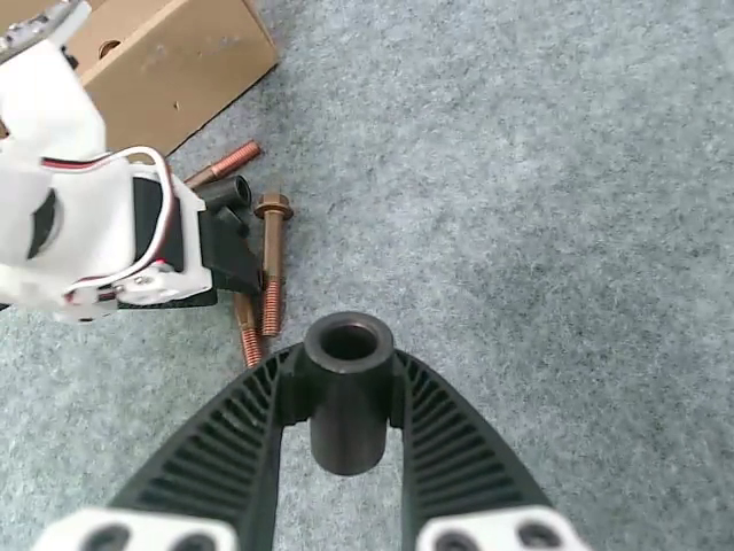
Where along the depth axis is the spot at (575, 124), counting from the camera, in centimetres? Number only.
25.1

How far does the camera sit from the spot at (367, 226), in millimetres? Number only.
265

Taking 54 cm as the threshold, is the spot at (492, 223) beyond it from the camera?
No.

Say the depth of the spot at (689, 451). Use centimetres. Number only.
19.0

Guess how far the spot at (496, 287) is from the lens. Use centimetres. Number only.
23.4

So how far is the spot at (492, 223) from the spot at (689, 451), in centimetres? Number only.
12.1

